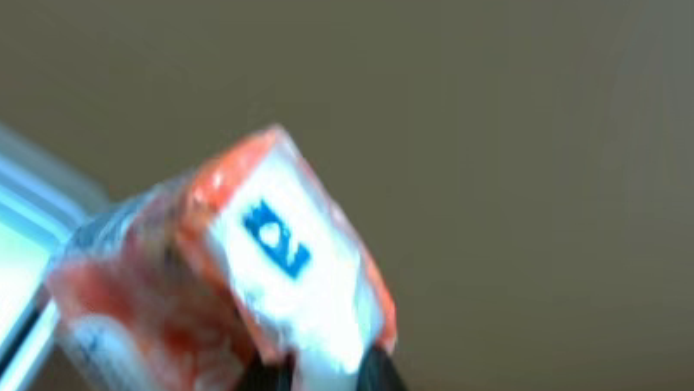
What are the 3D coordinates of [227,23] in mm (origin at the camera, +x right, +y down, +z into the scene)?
(-52, -75, 237)

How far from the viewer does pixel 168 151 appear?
11.53 inches

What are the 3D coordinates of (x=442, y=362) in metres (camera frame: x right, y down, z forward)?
(0.072, 0.127, 0.439)

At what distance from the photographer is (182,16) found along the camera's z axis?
0.774ft

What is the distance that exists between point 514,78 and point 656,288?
196 mm

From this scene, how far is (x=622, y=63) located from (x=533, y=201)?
9.0cm

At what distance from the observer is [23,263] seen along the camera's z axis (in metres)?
0.217

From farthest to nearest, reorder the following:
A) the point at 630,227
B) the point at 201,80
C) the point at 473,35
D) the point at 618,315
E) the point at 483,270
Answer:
1. the point at 618,315
2. the point at 483,270
3. the point at 630,227
4. the point at 201,80
5. the point at 473,35

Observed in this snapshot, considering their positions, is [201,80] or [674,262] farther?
[674,262]

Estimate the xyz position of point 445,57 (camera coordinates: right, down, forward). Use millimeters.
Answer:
(44, -61, 247)

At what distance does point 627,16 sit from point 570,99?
0.144ft

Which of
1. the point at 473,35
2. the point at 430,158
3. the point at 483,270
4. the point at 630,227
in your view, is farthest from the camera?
the point at 483,270

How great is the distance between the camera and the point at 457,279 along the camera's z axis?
364 millimetres

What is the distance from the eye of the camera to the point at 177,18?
237 mm

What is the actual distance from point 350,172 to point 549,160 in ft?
0.333

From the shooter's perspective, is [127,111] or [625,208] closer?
[127,111]

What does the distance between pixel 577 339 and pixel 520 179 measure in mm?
173

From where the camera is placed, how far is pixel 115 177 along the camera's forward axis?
1.012ft

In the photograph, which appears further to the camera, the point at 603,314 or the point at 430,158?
the point at 603,314

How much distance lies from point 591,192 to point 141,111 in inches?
9.37

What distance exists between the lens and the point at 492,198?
309 mm

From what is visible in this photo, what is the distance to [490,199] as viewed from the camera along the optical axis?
31.0 cm

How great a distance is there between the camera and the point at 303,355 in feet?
0.257
